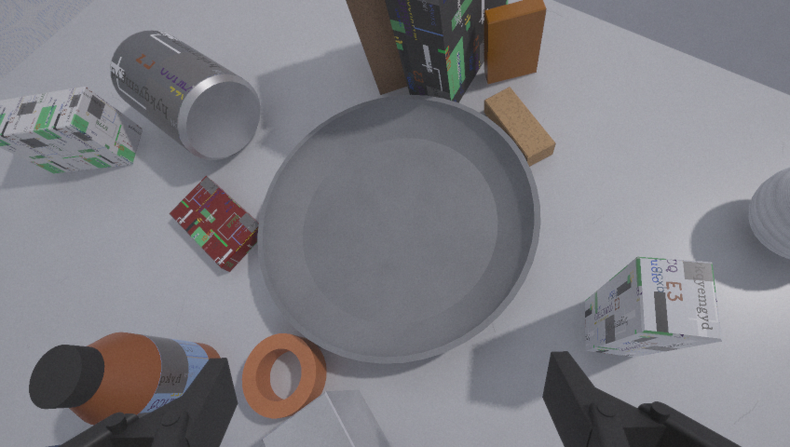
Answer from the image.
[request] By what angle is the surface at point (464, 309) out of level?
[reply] Around 34 deg.
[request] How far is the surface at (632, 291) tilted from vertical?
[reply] Around 0 deg.
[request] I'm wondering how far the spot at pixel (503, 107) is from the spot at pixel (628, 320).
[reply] Around 7.2in.
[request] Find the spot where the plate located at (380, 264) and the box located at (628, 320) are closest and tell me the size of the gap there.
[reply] Around 1.5in.
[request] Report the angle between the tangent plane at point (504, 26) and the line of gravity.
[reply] Around 0 deg.
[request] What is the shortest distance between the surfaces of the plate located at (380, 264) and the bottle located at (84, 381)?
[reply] Around 2.4in.
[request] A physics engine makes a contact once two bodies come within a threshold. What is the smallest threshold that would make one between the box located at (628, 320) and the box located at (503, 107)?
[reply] Around 4.0in.
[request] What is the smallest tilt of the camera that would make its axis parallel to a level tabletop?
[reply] Around 65 deg.
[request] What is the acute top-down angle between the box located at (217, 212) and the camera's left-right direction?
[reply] Around 41 deg.
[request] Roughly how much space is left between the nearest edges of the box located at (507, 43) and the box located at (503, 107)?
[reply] Around 0.8in.
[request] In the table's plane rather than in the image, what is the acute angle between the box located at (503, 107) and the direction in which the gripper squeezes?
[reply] Around 66 deg.
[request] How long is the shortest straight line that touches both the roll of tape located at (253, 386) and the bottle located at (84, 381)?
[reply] Around 1.0in.
